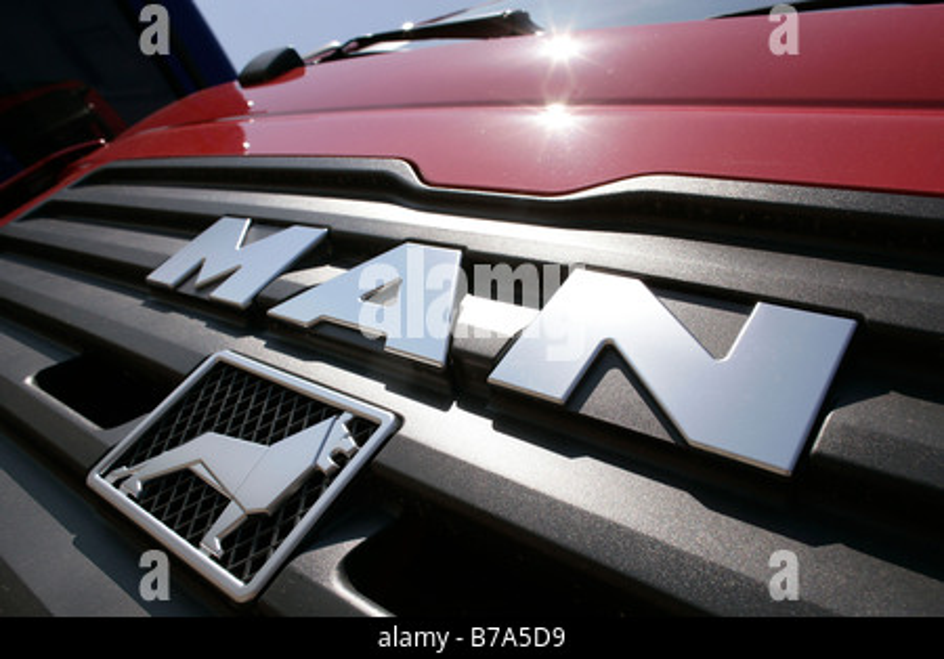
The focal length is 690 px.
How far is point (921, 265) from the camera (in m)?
0.298
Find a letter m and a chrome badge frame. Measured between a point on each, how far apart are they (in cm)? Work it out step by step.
Letter m: at (236, 259), depth ≈ 48.3 cm
Chrome badge frame: at (200, 555), depth ≈ 33.2 cm
Gap in the image plane ≈ 16.2 cm
Depth gap = 48.3 - 33.2 = 15.1 cm
Total distance = √(gap in the image plane² + depth gap²) = √(16.2² + 15.1²) = 22.1 cm
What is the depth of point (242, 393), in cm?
39.9
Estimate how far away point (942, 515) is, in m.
0.251
